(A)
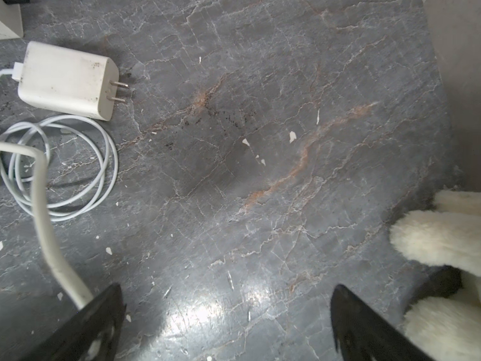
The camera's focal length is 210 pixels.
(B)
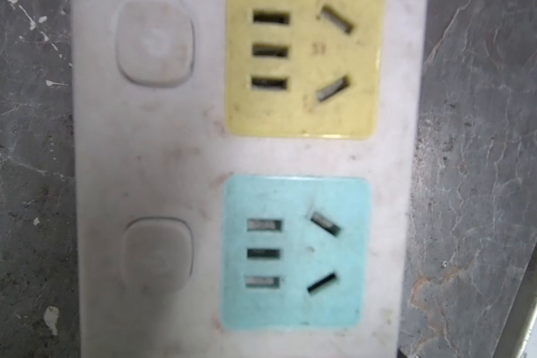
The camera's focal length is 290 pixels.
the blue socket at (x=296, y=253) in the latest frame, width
Something like 0.03 metres.
